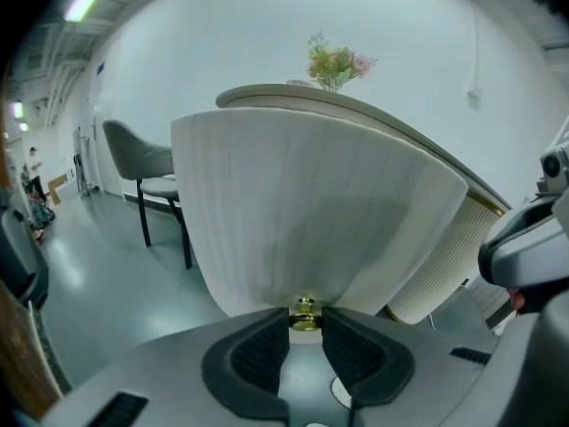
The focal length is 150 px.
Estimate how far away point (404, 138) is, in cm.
19.9
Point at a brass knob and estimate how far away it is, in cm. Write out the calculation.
Pixel: (304, 320)
Edges: (292, 314), (319, 314)
Apparent span = 319 - 292 = 27 px
True span ~ 1.9 cm
Distance = focal length * true span / apparent span = 150 * 1.9 / 27 = 10.6 cm
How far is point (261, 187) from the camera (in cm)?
7.1
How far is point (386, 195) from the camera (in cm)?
6.9
